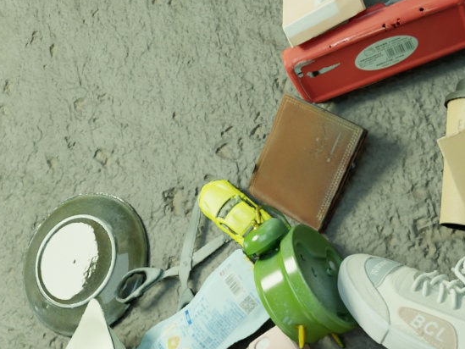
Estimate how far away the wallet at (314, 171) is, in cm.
83.4
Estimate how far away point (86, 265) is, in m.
0.915
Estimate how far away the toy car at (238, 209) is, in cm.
85.6
